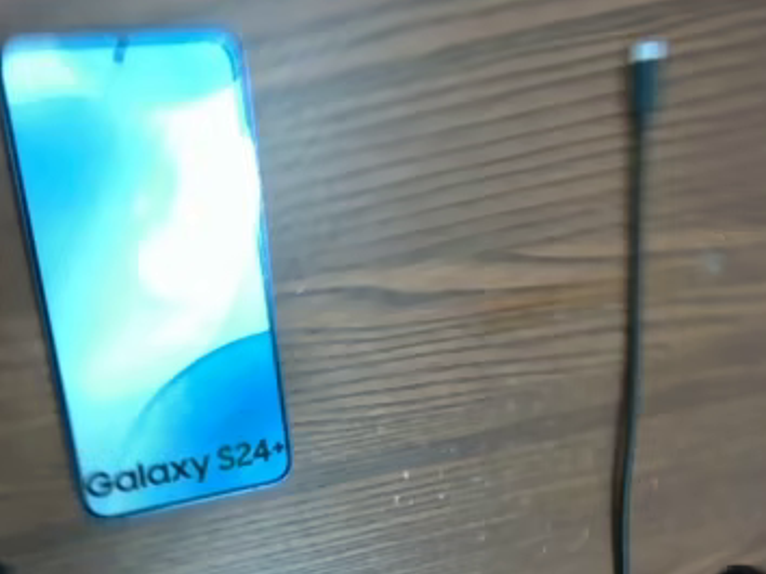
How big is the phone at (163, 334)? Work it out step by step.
Real size ≈ 16.0 cm
Edges: (114, 33), (191, 499)
Size in pixels = √((191 − 114)² + (499 − 33)²) = 472 px
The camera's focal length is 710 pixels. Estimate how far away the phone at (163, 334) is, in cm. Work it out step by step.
Depth = focal length × real size ÷ size in pixels = 710 × 16.0 ÷ 472 = 24.1 cm
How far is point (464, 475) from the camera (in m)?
0.30
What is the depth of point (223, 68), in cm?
23.4
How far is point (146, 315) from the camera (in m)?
0.24
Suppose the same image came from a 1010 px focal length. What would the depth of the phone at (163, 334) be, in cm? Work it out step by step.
Depth = focal length × real size ÷ size in pixels = 1010 × 16.0 ÷ 472 = 34.2 cm
